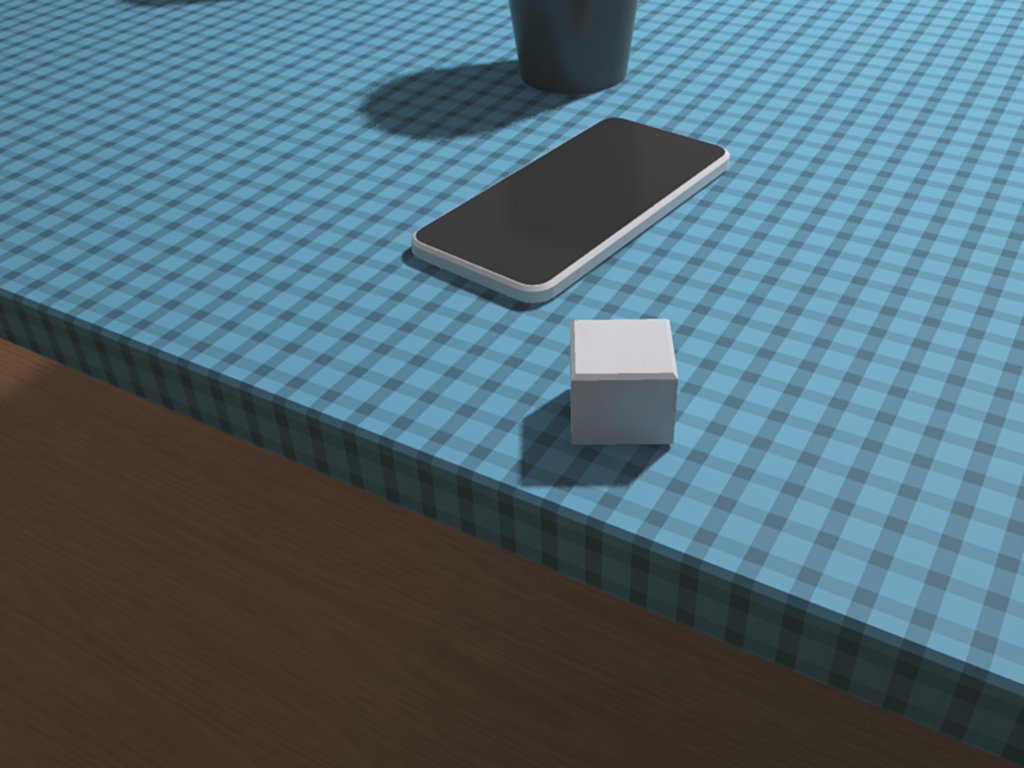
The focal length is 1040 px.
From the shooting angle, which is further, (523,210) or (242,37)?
(242,37)

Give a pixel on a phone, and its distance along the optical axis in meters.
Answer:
(569, 208), 0.432 meters

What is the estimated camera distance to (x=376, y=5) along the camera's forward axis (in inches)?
26.37

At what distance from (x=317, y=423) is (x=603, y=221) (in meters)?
0.150

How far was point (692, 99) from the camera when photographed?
0.534 meters

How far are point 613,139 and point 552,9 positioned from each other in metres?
0.084

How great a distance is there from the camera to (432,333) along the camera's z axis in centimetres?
37.9

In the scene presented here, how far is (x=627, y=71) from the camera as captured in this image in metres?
0.566

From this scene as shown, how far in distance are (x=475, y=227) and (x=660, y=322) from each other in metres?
0.120

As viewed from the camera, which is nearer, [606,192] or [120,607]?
[606,192]

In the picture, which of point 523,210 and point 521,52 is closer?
point 523,210

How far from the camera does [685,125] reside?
1.671 feet

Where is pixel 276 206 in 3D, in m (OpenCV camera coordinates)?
(-0.105, -0.079, 0.461)

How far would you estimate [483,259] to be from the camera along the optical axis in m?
0.402

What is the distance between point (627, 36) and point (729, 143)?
0.092 m

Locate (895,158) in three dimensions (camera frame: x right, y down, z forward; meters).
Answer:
(0.175, -0.103, 0.473)

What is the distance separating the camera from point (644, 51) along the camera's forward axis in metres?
0.588

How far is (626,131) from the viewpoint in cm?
48.8
